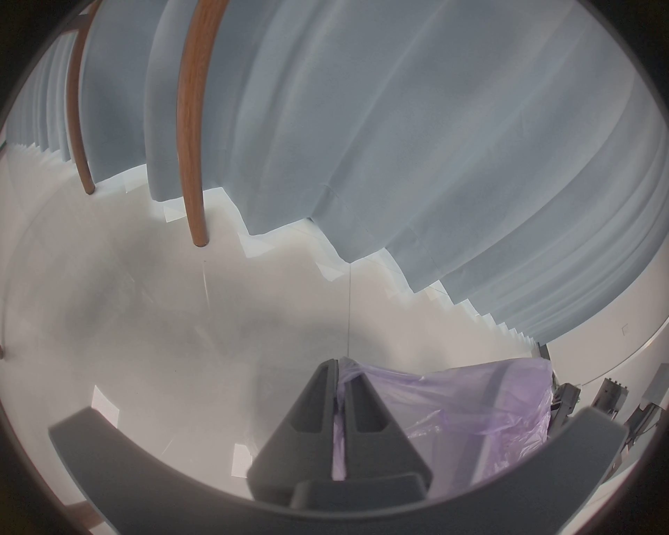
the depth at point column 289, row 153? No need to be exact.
8 in.
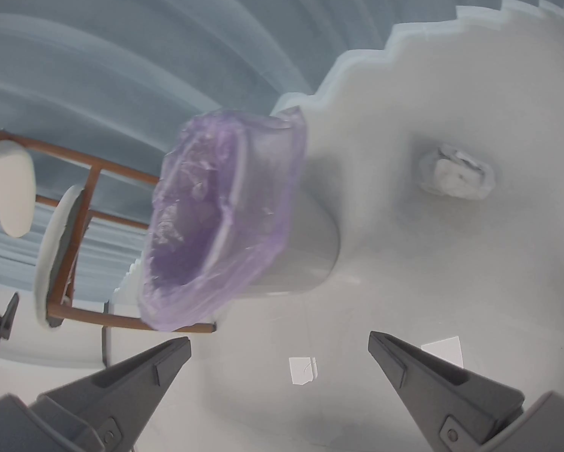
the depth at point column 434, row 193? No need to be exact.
10 in.
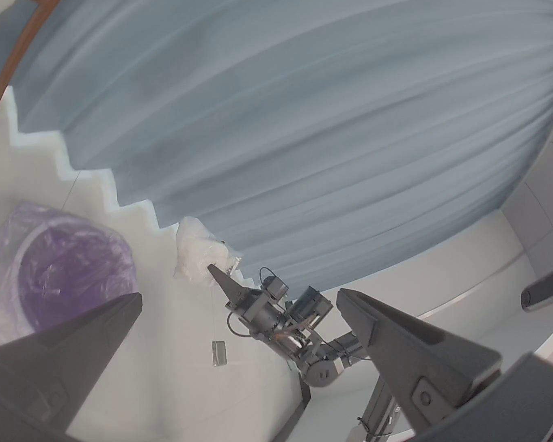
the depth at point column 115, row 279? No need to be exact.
13 in.
